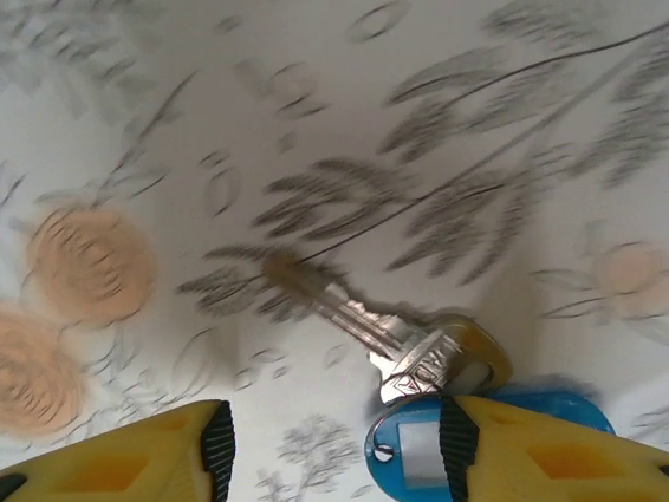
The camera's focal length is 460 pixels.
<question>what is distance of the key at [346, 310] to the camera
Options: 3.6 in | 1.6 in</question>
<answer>3.6 in</answer>
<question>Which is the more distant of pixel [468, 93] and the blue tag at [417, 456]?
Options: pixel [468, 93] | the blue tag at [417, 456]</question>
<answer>the blue tag at [417, 456]</answer>
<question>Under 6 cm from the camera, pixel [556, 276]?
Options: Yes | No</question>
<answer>No</answer>
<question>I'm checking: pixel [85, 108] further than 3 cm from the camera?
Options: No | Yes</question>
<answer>Yes</answer>
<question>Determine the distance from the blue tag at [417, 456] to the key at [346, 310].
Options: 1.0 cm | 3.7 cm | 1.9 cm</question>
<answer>3.7 cm</answer>
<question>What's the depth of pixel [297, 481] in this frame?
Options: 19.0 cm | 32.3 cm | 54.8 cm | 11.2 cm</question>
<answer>11.2 cm</answer>
